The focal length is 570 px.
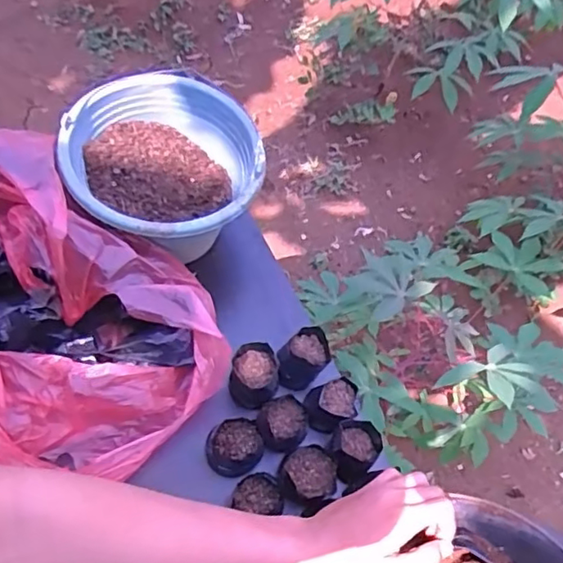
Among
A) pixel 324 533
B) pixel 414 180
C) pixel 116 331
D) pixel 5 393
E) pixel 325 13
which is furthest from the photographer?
pixel 325 13

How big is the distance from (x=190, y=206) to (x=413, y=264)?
67.6 centimetres

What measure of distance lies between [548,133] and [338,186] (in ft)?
2.074

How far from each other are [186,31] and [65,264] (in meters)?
1.769

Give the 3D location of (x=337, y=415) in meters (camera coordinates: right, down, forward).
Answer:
(0.070, 0.174, 0.718)

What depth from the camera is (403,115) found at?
7.178 feet

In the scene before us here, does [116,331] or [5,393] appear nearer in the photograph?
[5,393]

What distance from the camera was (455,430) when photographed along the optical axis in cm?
123.0

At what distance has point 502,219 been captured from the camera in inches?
58.50

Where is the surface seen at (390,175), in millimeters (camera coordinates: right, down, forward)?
(372, -350, 2073)

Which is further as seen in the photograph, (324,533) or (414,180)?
(414,180)

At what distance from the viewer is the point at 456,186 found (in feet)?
7.163

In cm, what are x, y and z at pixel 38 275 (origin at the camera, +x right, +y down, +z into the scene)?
(-29.8, -0.4, 69.9)

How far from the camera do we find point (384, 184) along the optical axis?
6.743 feet

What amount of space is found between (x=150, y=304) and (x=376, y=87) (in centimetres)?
177.3

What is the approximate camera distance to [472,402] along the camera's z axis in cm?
137.3

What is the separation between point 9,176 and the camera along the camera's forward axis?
0.683 metres

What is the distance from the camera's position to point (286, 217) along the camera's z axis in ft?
6.063

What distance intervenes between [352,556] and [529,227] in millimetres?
1137

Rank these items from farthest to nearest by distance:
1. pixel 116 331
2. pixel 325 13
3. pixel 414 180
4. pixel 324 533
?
pixel 325 13 → pixel 414 180 → pixel 116 331 → pixel 324 533

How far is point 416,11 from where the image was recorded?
7.916 feet

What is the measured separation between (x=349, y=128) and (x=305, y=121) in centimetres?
15.8
